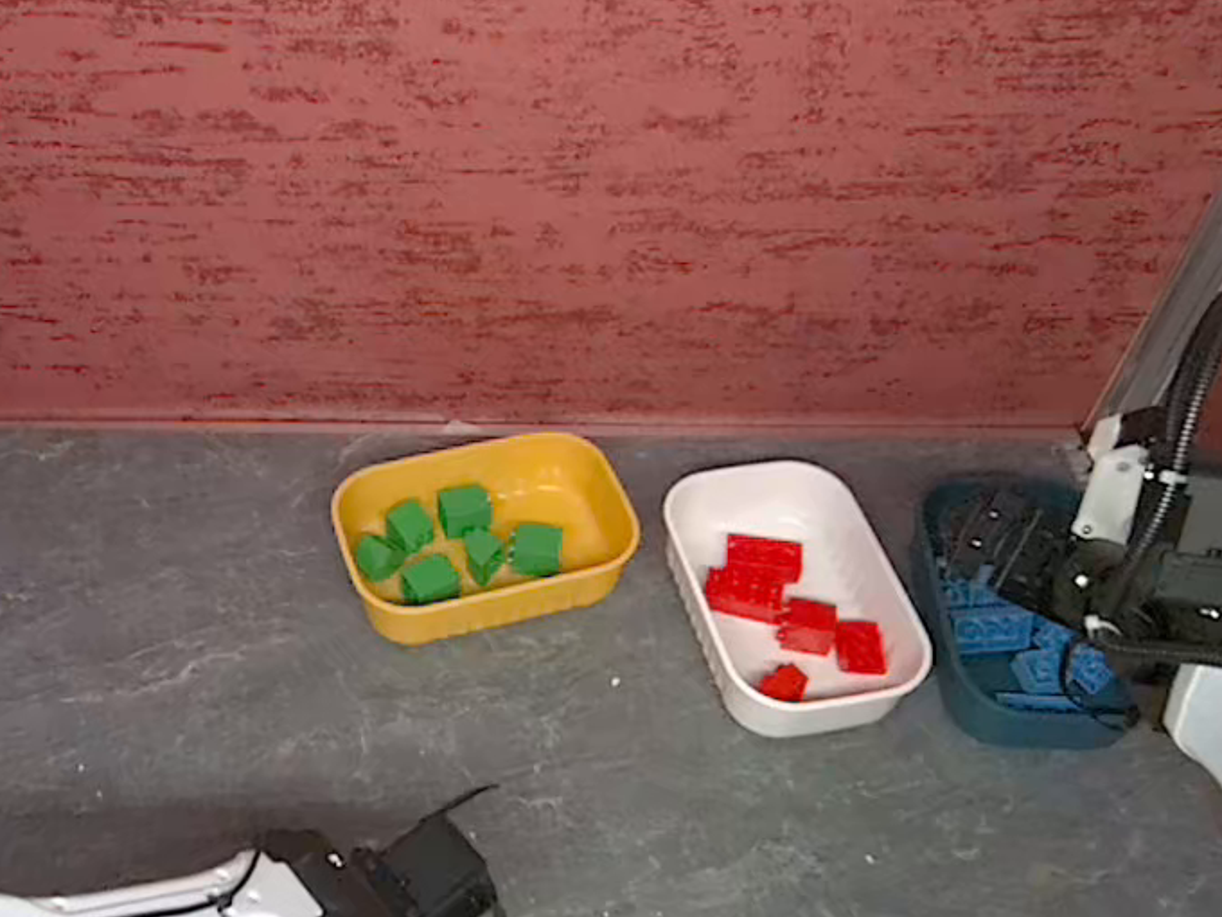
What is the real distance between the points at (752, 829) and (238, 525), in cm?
51.4
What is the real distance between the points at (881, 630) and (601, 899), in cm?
33.2
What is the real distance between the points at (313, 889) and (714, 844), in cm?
43.8
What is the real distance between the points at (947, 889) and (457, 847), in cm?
43.8
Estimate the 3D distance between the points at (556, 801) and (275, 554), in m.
0.34
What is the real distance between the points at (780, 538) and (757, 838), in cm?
29.3
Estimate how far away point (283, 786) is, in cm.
101.4
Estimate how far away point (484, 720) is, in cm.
104.3
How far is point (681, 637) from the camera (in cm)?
109.3
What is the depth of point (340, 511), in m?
1.10
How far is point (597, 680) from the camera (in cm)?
106.9
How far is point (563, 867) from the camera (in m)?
0.96
